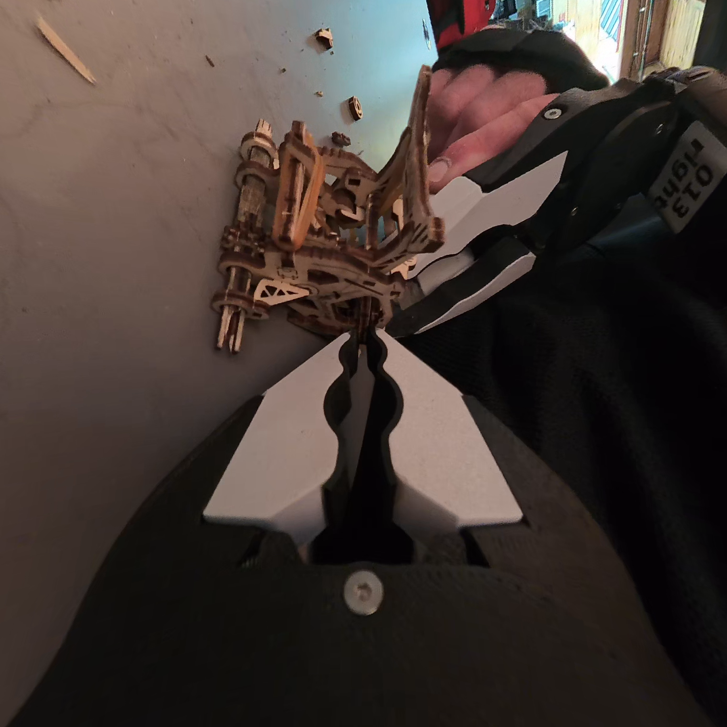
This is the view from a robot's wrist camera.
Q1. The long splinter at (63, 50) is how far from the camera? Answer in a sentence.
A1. I'd say 7.6 centimeters.

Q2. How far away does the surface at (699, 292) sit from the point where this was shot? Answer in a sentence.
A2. I'd estimate 15.4 centimeters.

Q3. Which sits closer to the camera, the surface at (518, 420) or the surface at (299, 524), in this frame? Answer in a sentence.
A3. That would be the surface at (299, 524).

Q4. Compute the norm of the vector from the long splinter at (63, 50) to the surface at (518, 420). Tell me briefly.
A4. Looks like 20.1 centimeters.

